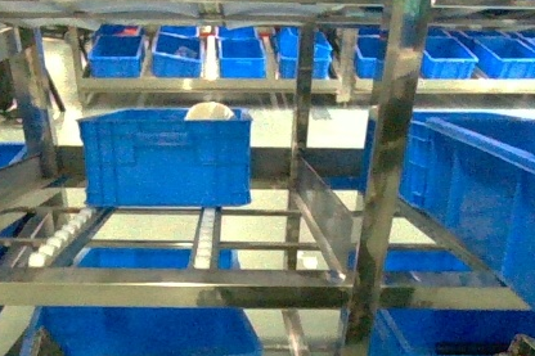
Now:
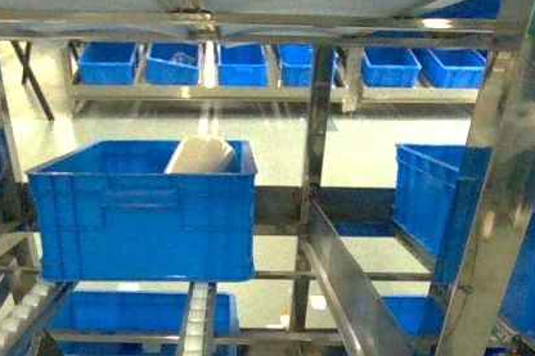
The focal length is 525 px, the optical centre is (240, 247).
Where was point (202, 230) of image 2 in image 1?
[210, 165]
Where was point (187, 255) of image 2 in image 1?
[198, 185]
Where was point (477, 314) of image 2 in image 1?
[388, 175]
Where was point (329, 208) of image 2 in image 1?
[314, 166]
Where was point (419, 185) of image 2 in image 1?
hidden
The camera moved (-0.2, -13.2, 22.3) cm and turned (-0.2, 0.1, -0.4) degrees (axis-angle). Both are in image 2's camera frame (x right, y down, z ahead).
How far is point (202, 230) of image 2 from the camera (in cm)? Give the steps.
Same point in image 1: (210, 165)
Lens distortion: small
Corrected for the turn = (210, 165) rotated by (0.2, -0.1, 0.4) degrees = (210, 163)
Parallax in y = 163 - 230 = -67 px
Pixels from centre = 163 - 247 = -84 px
Depth = (focal length * move down - pixels from centre * move ahead) / parallax = (525 * (-13.2) - (-84) * 22.3) / (-67) = (-6930 - (-1873.2)) / (-67) = -5056.8 / (-67) = 75.5 cm
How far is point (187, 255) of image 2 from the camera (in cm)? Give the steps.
Same point in image 1: (198, 185)
Lens distortion: small
Corrected for the turn = (198, 185) rotated by (0.2, -0.1, 0.4) degrees = (198, 183)
Parallax in y = 183 - 255 = -72 px
Pixels from centre = 183 - 247 = -64 px
Depth = (focal length * move down - pixels from centre * move ahead) / parallax = (525 * (-13.2) - (-64) * 22.3) / (-72) = (-6930 - (-1427.2)) / (-72) = -5502.8 / (-72) = 76.4 cm
